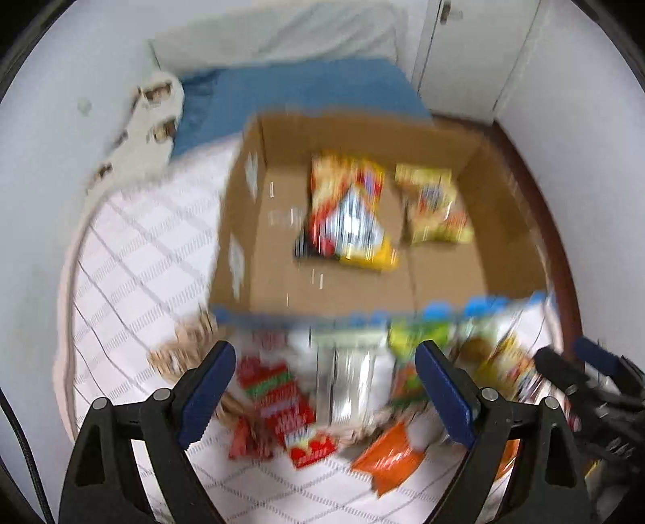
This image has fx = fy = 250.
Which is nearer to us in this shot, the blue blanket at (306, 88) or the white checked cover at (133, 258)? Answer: The white checked cover.
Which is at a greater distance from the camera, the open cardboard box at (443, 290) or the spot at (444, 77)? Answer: The spot at (444, 77).
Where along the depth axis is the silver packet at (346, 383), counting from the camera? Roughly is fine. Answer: 240 millimeters.
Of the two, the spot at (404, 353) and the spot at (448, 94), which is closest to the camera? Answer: The spot at (404, 353).
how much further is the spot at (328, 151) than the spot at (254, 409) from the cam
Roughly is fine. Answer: 63 millimeters.
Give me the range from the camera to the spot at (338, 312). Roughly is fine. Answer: 264 millimeters.
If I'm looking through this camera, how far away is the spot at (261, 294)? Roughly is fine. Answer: 271 millimeters.
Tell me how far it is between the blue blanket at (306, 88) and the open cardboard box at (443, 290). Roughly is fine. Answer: 1094 millimeters.
